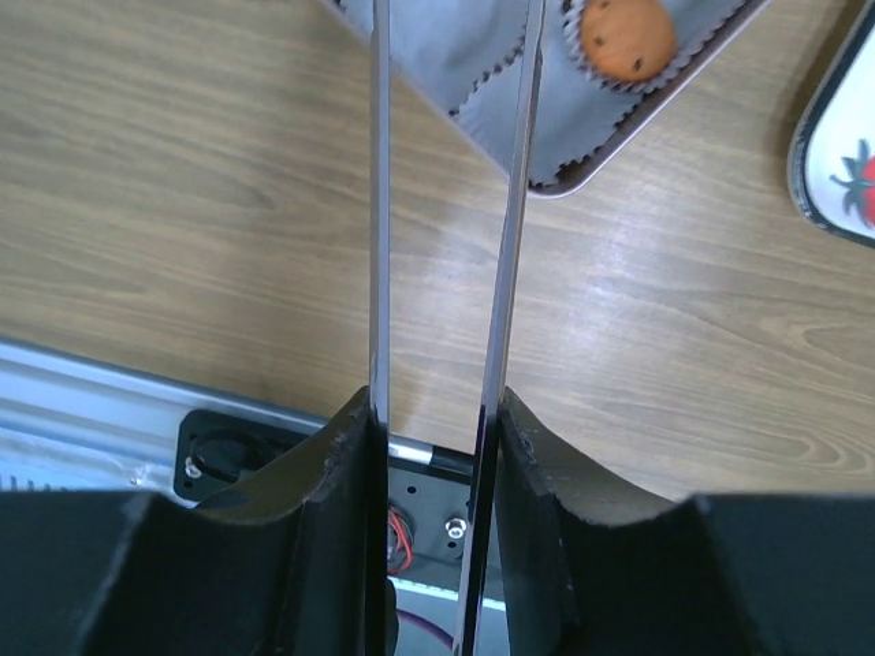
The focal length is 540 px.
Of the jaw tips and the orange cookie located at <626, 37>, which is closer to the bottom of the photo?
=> the jaw tips
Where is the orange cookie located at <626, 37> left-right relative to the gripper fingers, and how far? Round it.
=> 8 centimetres to the right
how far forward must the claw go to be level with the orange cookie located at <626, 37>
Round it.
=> 15 centimetres
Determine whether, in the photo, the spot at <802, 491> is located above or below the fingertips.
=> below
